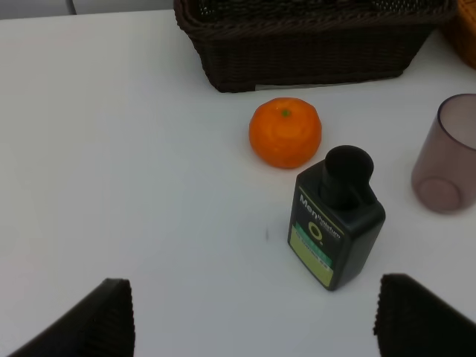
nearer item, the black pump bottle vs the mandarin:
the black pump bottle
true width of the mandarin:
2.8 in
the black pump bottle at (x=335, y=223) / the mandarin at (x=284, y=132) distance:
5.6 in
